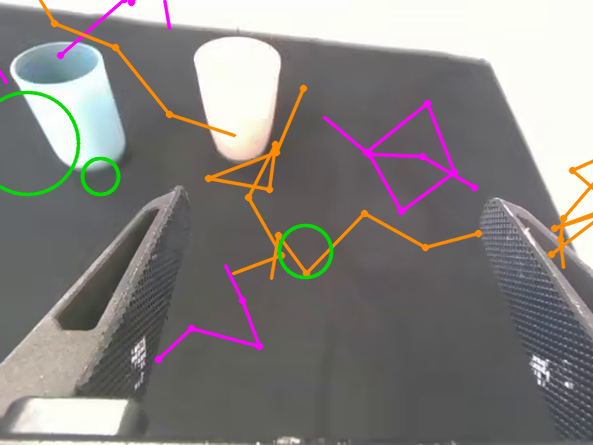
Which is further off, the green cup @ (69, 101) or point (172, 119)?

Point (172, 119).

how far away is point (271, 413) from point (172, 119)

approx 13.7in

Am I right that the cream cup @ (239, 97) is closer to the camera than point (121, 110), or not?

Yes.

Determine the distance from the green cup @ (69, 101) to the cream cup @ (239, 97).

That's roughly 5.7in.

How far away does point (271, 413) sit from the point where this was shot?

I'd say 11.1in.

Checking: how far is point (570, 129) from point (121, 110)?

It's about 22.1in.

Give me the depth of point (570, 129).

Approximately 19.9in.

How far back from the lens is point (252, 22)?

About 24.7in from the camera.

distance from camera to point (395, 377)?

It's roughly 11.9in from the lens.

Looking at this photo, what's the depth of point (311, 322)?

About 12.9in from the camera.

